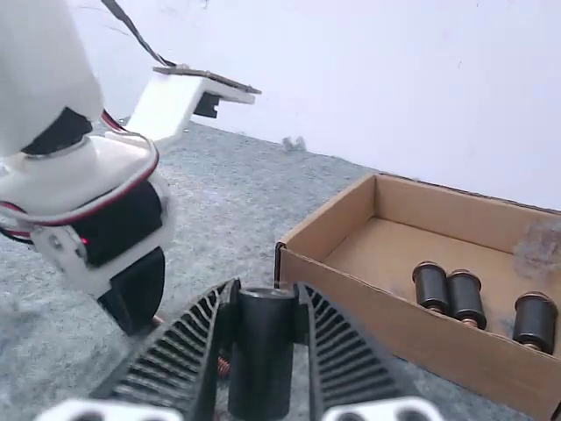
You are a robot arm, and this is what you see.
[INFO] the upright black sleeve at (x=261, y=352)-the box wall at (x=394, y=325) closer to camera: The upright black sleeve
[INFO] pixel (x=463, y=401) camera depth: 7.6 inches
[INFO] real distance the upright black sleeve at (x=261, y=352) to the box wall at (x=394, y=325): 4.6 inches
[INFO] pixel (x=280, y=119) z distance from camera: 22.2 inches
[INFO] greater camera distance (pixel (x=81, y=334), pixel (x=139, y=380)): Pixel (x=81, y=334)
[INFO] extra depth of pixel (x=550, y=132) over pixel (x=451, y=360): 7.1 inches
